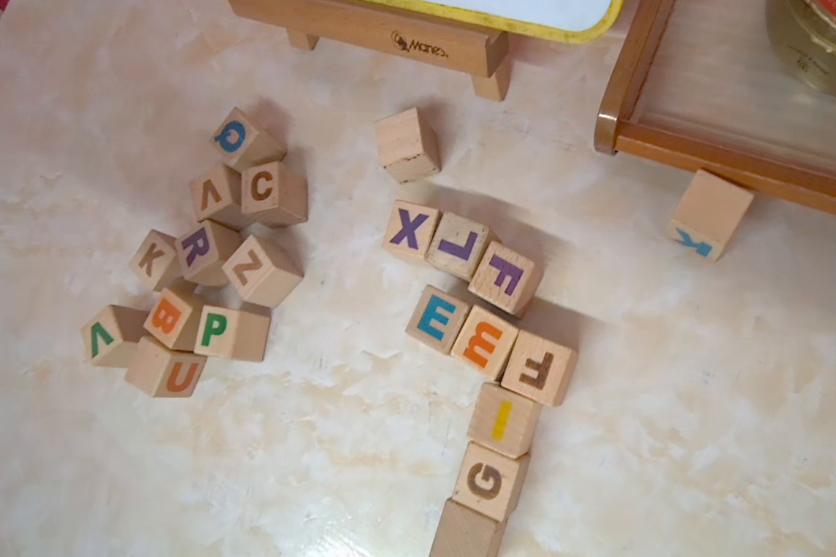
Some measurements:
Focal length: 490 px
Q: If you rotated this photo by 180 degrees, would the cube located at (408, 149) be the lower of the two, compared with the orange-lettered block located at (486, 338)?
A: yes
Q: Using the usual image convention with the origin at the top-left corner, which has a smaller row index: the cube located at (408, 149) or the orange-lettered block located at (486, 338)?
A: the cube
